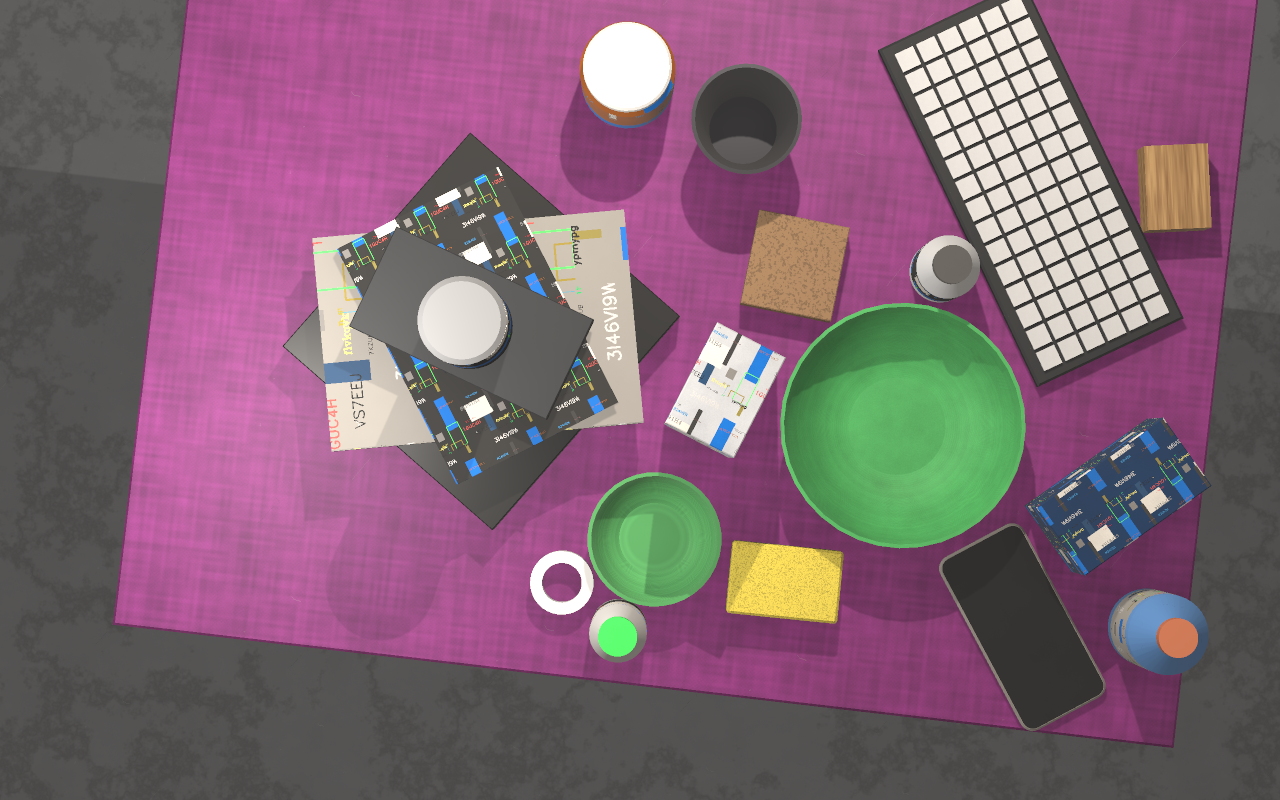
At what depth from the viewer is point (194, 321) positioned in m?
2.577

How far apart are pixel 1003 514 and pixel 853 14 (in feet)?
1.388

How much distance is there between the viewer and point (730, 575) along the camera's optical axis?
2544 millimetres

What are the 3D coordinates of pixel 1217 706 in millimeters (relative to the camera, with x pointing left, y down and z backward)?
(-613, 325, -3377)

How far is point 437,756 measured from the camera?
3376 millimetres

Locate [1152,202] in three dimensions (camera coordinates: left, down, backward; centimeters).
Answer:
(-41.0, -15.8, -254.3)

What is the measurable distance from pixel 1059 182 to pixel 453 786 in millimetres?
1135

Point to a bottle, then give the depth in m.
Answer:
[618,630], 2.429 m

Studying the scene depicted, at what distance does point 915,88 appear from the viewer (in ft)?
8.408

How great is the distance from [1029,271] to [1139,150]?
13.3cm

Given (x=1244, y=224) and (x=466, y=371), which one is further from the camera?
(x=1244, y=224)

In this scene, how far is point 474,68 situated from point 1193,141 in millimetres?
586

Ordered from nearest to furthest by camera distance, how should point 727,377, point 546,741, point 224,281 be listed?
1. point 727,377
2. point 224,281
3. point 546,741

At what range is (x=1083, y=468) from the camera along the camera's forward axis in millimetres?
2536

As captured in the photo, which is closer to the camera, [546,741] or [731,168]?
[731,168]

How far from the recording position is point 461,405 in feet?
8.198

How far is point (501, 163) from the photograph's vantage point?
2544 mm

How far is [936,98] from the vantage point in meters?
2.563
